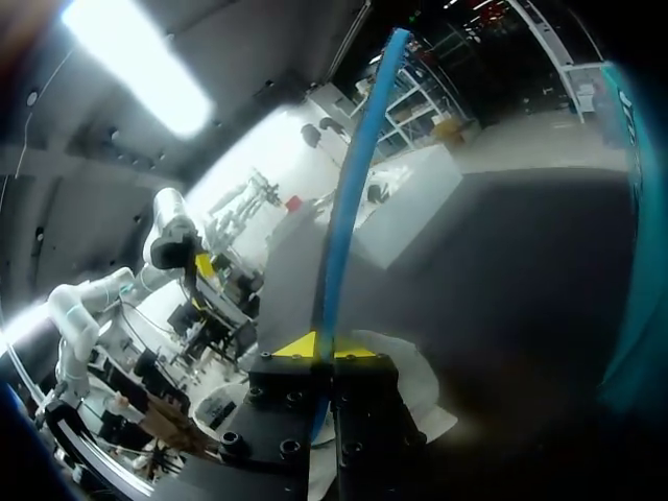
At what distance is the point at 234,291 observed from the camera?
3689mm

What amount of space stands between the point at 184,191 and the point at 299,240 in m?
4.00

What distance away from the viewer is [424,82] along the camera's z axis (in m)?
2.25

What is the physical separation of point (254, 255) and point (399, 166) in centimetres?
408.5

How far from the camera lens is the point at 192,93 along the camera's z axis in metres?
1.62

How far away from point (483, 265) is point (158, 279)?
87.0cm

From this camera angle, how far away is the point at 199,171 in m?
3.83

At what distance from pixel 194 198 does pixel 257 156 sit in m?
1.58

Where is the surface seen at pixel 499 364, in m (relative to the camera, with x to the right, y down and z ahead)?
(0.155, 0.101, 0.134)

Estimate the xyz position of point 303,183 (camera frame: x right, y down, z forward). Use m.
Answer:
(-0.508, -1.465, 4.441)

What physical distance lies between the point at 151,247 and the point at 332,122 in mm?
4918

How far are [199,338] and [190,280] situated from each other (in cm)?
177.3

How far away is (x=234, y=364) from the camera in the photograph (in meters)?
1.76

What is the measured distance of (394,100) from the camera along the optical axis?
2.92 m

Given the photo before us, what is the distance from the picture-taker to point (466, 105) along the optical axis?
2.35 m

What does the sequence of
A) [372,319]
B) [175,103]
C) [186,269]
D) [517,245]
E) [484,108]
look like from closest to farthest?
[517,245]
[372,319]
[186,269]
[175,103]
[484,108]

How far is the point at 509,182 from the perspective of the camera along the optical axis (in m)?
0.27

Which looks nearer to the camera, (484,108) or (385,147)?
(484,108)

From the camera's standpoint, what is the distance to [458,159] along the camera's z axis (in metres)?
2.32

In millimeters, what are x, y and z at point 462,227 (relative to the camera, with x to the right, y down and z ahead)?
(222, -43, 311)

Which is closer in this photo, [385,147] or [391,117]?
[391,117]

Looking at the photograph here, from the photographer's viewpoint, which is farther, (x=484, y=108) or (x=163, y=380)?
(x=484, y=108)

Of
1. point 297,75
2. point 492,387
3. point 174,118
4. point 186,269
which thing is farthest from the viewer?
point 297,75
